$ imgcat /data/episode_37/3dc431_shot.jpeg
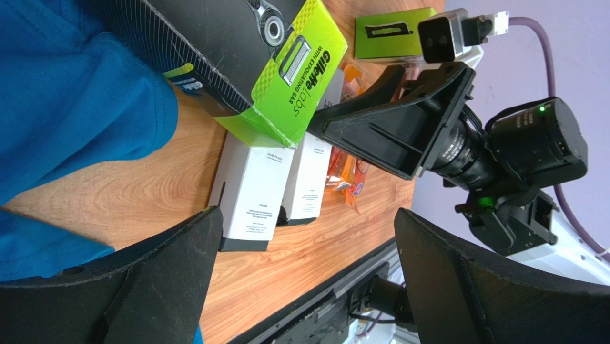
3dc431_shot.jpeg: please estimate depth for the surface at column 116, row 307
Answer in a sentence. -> The depth at the surface at column 116, row 307 is 2.6 inches.
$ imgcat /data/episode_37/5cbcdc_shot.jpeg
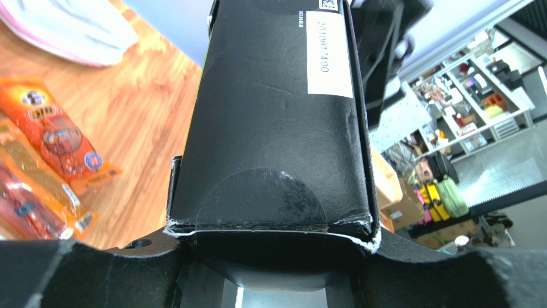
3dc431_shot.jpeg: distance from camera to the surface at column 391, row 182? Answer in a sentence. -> The surface at column 391, row 182 appears at a camera distance of 26.0 inches.
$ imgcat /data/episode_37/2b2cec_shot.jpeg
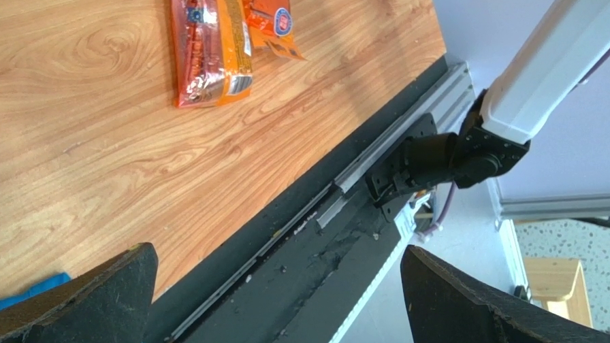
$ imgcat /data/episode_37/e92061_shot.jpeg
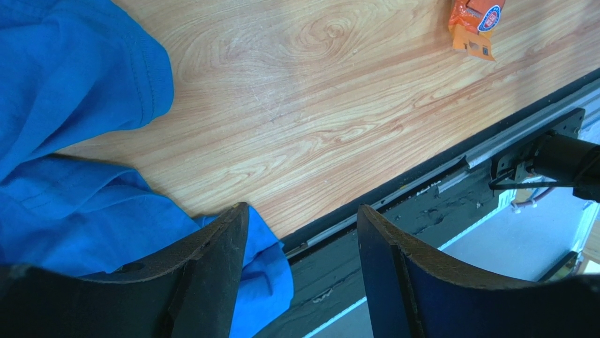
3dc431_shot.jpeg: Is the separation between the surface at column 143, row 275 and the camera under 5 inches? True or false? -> True
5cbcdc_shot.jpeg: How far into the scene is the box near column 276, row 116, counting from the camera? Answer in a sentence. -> The box near column 276, row 116 is at a depth of 3.5 inches.
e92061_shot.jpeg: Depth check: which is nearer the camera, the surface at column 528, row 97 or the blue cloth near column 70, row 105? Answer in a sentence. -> Between the surface at column 528, row 97 and the blue cloth near column 70, row 105, the one closer to the camera is the blue cloth near column 70, row 105.
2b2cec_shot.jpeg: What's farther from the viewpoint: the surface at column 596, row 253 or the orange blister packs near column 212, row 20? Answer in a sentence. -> Comparing the orange blister packs near column 212, row 20 and the surface at column 596, row 253, the more distant object is the surface at column 596, row 253.
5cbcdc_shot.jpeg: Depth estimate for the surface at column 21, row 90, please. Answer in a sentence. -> The z-distance from the camera to the surface at column 21, row 90 is 13.9 inches.
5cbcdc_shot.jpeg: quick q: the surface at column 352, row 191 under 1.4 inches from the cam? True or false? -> False
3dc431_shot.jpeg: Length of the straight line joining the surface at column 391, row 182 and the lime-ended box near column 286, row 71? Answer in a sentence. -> Taking depth into account, the surface at column 391, row 182 and the lime-ended box near column 286, row 71 are 20.0 inches apart.
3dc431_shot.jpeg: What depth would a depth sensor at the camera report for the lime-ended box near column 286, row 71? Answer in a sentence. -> The range from the camera to the lime-ended box near column 286, row 71 is 7.7 inches.
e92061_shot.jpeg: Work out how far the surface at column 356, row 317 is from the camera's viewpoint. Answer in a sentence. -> The surface at column 356, row 317 lies at roughly 16.1 inches from the camera.
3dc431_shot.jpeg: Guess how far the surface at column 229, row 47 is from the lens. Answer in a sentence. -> The depth at the surface at column 229, row 47 is 6.4 inches.
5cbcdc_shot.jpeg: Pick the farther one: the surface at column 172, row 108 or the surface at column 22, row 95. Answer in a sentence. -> Looking at the surface at column 172, row 108 and the surface at column 22, row 95, the one further back is the surface at column 172, row 108.
